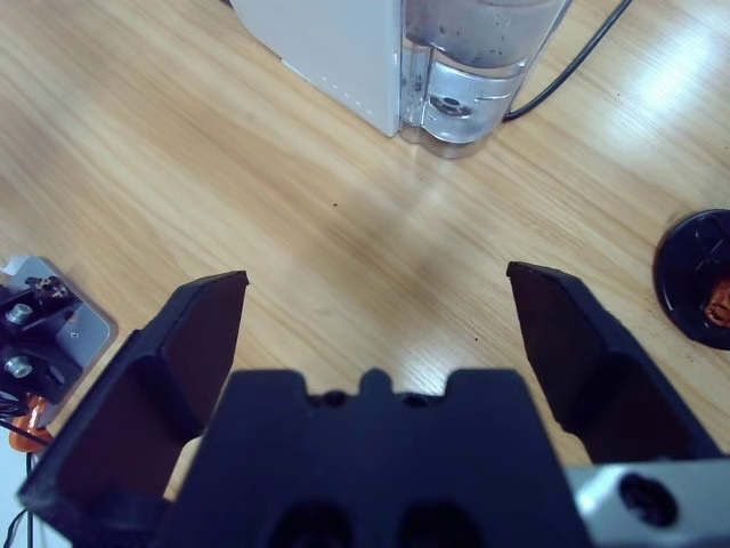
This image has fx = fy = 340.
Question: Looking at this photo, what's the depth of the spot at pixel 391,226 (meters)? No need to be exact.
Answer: About 0.28 meters from the camera.

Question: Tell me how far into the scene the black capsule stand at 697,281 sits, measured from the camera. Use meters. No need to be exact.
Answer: Around 0.25 meters.

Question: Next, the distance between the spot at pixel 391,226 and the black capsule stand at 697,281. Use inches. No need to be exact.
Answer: Best guess: 9 inches.

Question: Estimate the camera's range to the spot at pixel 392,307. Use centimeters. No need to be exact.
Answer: The camera is 28 centimeters from the spot at pixel 392,307.

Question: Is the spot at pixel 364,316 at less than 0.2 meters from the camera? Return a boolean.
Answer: false

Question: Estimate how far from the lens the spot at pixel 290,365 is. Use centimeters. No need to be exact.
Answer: Roughly 28 centimeters.

